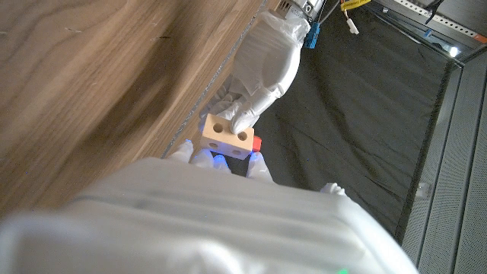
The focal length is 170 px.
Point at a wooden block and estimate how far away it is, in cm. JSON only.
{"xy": [229, 144], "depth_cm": 20.0}
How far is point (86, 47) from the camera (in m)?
0.176
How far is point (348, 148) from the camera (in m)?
0.719
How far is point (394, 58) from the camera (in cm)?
82.6
